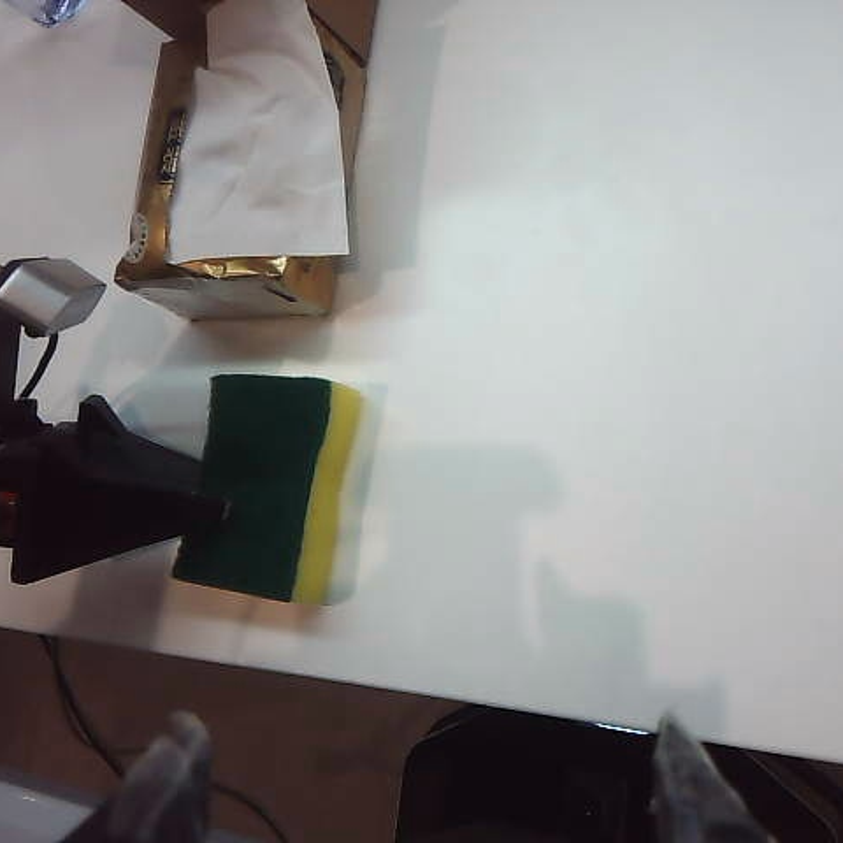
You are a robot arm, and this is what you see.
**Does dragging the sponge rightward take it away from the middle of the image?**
no

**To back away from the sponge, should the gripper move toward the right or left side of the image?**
right

